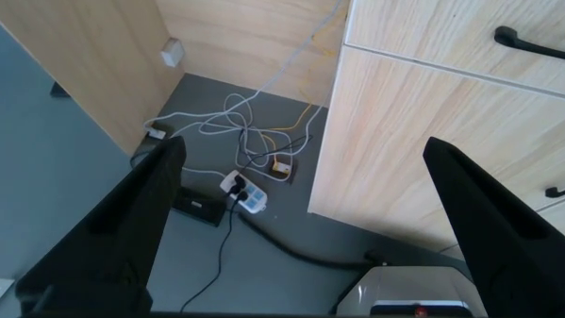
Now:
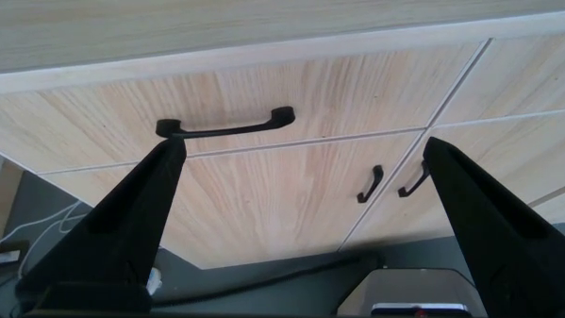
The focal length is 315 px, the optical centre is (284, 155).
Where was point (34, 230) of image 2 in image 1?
[183, 121]
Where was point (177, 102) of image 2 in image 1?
[541, 12]
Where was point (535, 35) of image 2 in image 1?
out of view
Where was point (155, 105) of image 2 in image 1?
[521, 8]
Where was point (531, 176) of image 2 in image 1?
out of view
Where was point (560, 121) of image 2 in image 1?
out of view
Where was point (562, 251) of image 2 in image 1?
on the gripper
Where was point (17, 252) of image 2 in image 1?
[163, 133]
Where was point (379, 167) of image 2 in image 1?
out of view
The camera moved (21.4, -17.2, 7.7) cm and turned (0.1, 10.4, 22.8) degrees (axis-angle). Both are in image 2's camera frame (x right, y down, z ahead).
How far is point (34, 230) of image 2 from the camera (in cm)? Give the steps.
Match in image 1: (183, 121)
Lens distortion: small
Without the rotation = (183, 121) rotated by (-0.1, -10.4, -22.8) degrees = (111, 176)
Disparity in x = 111 - 34 = 77 px
Pixels from centre = 111 - 284 = -173 px
Depth = (focal length * move right - pixels from centre * move ahead) / disparity = (315 * 21.4 - (-173) * 7.7) / 77 = (6741 - (-1332.1)) / 77 = 8073.1 / 77 = 104.8 cm
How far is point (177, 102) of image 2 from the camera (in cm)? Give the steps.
Match in image 1: (541, 12)
Lens distortion: small
Without the rotation = (541, 12) rotated by (-0.1, -10.4, -22.8) degrees = (394, -42)
Disparity in x = 394 - 177 = 217 px
Pixels from centre = 394 - 284 = 110 px
Depth = (focal length * move right - pixels from centre * move ahead) / disparity = (315 * 21.4 - 110 * 7.7) / 217 = (6741 - 847) / 217 = 5894 / 217 = 27.2 cm
